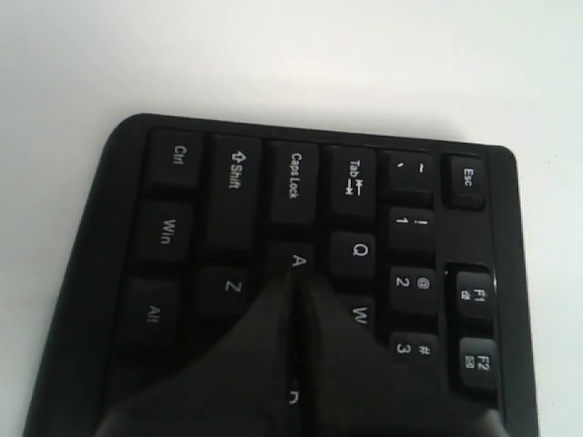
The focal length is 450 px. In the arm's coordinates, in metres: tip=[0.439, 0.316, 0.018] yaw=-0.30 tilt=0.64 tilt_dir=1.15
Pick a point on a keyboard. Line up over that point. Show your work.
Keyboard: at (229, 200)
Spot straight below the gripper: (284, 326)
Gap right in the image: about -0.020 m
Gap up in the image: about 0.037 m
Image right, in the arm's axes = (cos(yaw), sin(yaw)) = (cos(-0.30), sin(-0.30)) = (0.955, -0.296)
Image up, in the arm's axes = (-sin(yaw), cos(yaw)) = (0.296, 0.955)
Move = gap right * image right + gap up * image up = -0.020 * (0.955, -0.296) + 0.037 * (0.296, 0.955) = (-0.008, 0.041) m
Target = tip + move = (0.439, 0.316) + (-0.008, 0.041) = (0.431, 0.357) m
Distance to move = sqrt((-0.008)^2 + 0.041^2) = 0.042 m
Lined up before the move (within 0.02 m)? 0.042 >= 0.02, so no
